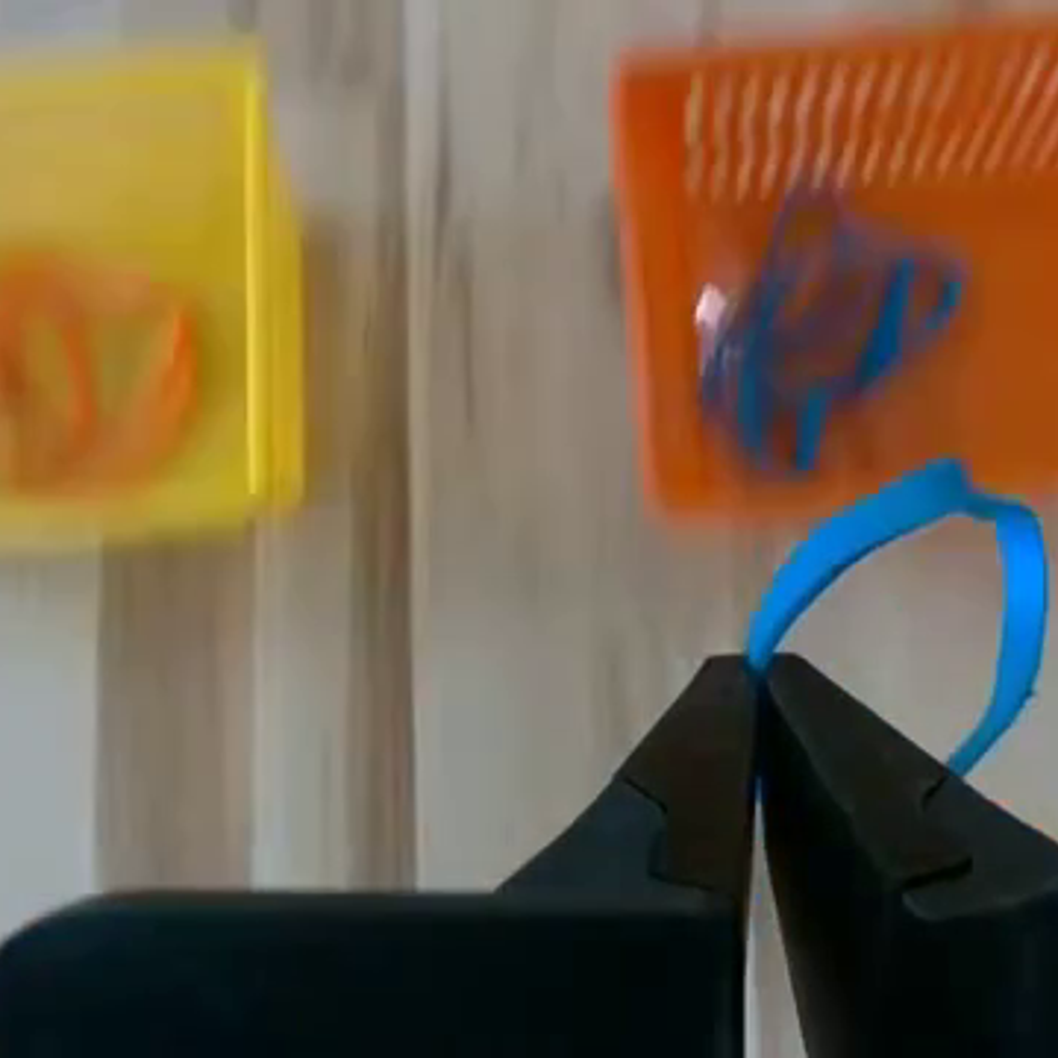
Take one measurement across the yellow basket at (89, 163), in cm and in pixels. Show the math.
Real span ~ 11.2 cm
Edge pixels: (9, 65), (15, 544)
Apparent span = sqrt((15 - 9)**2 + (544 - 65)**2) = 479 px
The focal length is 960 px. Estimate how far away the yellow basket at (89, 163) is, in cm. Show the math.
Depth = focal length * real span / apparent span = 960 * 11.2 / 479 = 22.4 cm
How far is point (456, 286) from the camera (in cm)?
27.2
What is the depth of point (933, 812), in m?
0.068
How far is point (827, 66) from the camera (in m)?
0.220
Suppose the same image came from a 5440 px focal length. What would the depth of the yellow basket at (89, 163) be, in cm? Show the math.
Depth = focal length * real span / apparent span = 5440 * 11.2 / 479 = 127.2 cm
